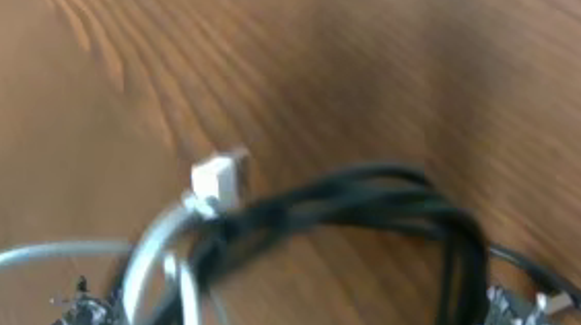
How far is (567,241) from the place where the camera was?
27.6 cm

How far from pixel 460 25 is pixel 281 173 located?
0.128 meters

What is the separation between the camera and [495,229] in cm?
29.0

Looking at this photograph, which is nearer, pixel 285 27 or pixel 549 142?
pixel 549 142

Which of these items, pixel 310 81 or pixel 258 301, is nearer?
pixel 258 301

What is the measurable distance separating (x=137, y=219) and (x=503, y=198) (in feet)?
0.628

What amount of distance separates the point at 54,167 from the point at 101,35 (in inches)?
4.52

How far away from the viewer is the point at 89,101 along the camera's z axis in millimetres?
441

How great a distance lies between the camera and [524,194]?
295 mm

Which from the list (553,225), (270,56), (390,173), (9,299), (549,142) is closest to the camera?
(553,225)

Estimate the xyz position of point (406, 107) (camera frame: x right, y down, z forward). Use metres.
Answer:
(0.060, -0.028, 0.344)

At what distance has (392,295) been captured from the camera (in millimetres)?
291

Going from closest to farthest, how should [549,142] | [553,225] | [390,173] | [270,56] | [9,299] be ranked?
[553,225]
[549,142]
[390,173]
[9,299]
[270,56]

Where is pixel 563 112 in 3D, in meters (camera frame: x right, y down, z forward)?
(0.127, -0.024, 0.310)

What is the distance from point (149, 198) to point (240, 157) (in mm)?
56

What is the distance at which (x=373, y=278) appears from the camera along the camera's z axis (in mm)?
298

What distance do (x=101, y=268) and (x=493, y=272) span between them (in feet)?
0.650

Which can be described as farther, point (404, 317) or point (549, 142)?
point (549, 142)

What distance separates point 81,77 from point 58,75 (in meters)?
0.023

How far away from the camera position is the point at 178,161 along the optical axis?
38.1cm

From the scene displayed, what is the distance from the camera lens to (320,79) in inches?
14.84

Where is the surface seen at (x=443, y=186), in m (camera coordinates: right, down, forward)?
(0.071, 0.011, 0.311)

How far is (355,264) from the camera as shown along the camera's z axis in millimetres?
305
